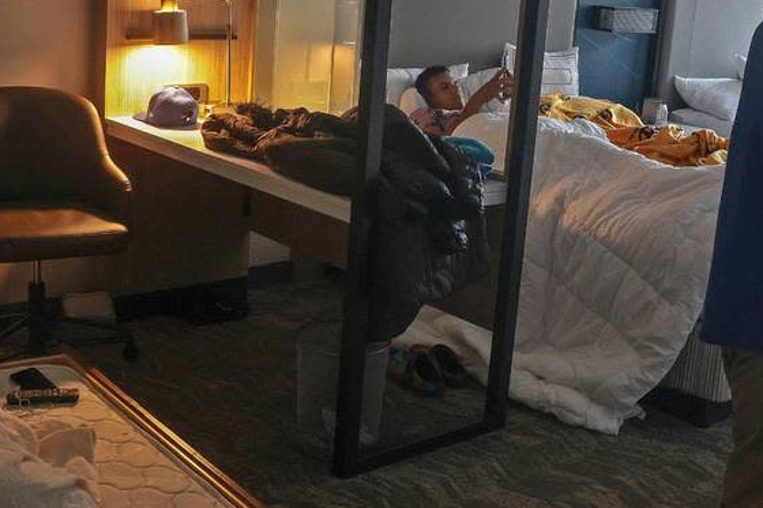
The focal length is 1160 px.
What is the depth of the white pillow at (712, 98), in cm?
643.0
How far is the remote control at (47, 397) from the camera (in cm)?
254.5
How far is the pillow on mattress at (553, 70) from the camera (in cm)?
568.4
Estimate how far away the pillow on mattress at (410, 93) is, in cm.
470.3
